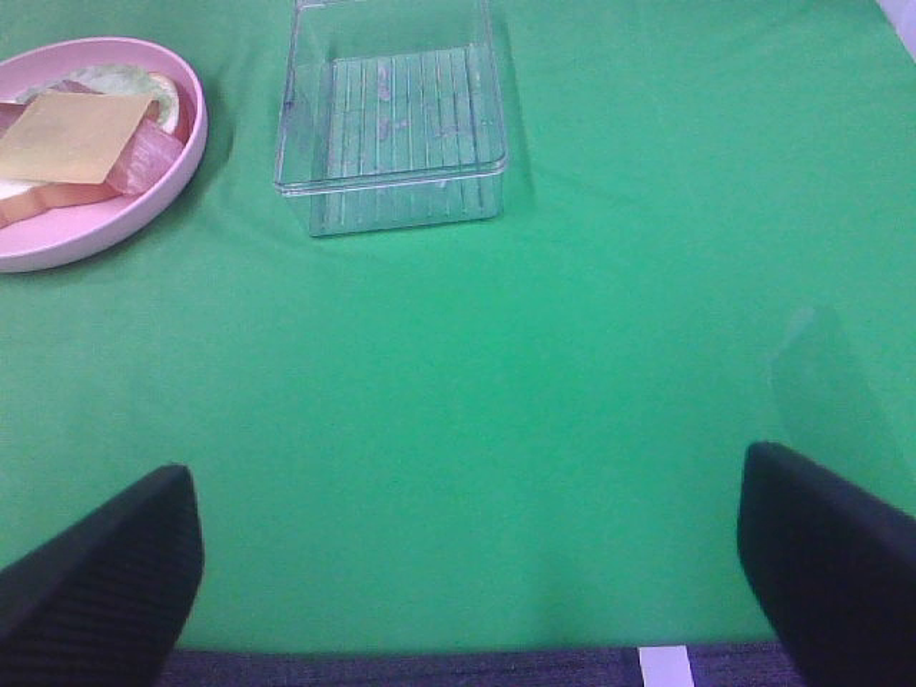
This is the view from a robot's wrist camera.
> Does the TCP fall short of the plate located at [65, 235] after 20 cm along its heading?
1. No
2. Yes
2.
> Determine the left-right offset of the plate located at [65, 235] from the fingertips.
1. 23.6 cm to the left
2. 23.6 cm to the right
1.
